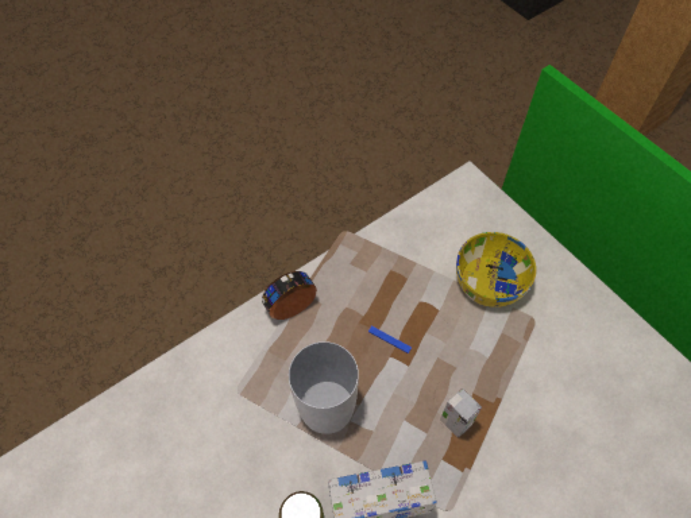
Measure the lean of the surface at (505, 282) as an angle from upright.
about 90 degrees
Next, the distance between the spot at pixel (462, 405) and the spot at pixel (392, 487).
about 14.5 centimeters
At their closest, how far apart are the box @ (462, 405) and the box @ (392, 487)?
about 7.5 centimeters
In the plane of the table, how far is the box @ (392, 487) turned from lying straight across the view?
about 11 degrees
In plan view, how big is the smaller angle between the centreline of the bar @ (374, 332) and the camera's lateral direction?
about 31 degrees
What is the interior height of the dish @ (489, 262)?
about 5.1 centimeters
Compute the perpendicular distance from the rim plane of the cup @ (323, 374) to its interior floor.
about 13.7 centimeters
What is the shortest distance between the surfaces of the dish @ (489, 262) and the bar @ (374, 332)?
about 12.5 centimeters
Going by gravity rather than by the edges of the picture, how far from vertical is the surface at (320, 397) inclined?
about 90 degrees
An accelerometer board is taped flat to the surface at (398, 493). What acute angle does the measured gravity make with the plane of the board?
about 90 degrees
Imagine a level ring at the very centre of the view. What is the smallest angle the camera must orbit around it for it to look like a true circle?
about 31 degrees
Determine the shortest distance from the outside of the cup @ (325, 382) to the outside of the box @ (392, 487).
about 7.3 centimeters
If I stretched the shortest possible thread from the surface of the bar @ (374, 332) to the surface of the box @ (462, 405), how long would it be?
about 10.7 centimeters
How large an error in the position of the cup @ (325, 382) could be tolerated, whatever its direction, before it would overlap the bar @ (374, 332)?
about 9.8 centimeters
